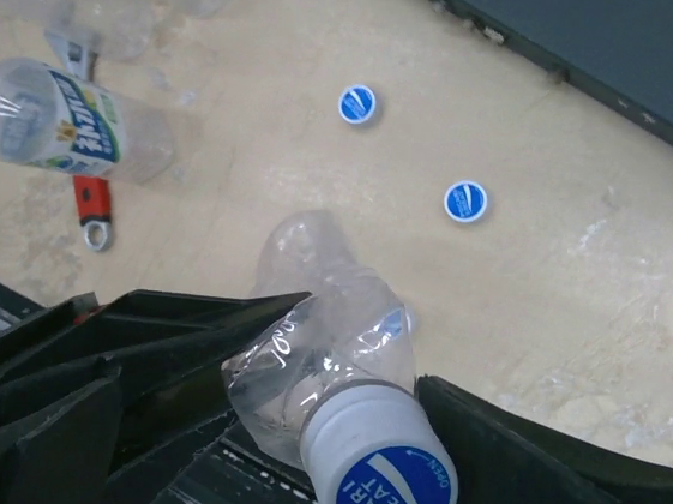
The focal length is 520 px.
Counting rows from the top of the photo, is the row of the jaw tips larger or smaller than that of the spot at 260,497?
The row number is smaller for the jaw tips.
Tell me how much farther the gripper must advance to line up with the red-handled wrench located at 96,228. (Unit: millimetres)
Roughly 328 mm ahead of the tips.
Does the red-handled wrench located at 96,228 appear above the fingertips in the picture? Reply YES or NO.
YES.
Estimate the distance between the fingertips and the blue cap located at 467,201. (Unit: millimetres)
The blue cap located at 467,201 is 269 mm away.
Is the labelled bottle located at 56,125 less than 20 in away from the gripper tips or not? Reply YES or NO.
YES
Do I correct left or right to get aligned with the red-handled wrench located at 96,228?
Pretty sure it's left.
